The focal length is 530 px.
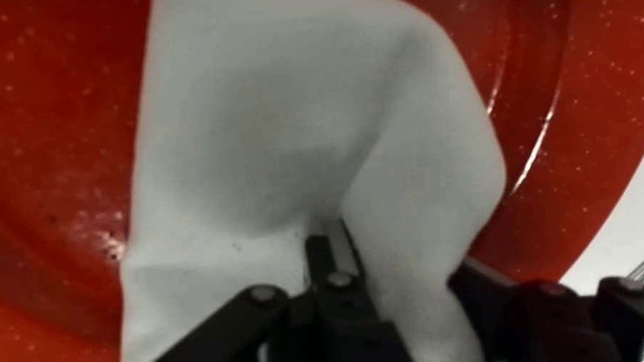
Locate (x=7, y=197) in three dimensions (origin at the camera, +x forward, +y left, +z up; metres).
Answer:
(0.148, 0.092, -0.005)

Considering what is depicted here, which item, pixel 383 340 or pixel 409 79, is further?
pixel 409 79

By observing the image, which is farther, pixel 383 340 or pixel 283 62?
pixel 283 62

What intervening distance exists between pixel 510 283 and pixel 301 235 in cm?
6.1

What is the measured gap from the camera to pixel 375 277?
0.460ft

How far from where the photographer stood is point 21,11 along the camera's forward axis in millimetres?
135

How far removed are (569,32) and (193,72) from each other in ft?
0.385

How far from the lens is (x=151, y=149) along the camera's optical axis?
152 millimetres

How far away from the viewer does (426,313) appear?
132mm

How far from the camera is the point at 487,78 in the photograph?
0.187 m

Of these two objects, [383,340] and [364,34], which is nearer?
[383,340]

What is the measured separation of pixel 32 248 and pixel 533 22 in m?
0.174

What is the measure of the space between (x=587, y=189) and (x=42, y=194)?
180 millimetres

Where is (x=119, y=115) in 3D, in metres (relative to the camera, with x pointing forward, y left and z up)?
(0.153, 0.060, 0.020)

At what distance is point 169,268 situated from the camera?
0.158 m

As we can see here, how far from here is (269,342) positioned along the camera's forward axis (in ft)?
0.366

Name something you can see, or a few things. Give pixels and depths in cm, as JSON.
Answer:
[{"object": "plate", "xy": [14, 126], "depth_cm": 14.3}, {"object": "cloth", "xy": [265, 104], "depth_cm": 15.3}]

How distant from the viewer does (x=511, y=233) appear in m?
0.196
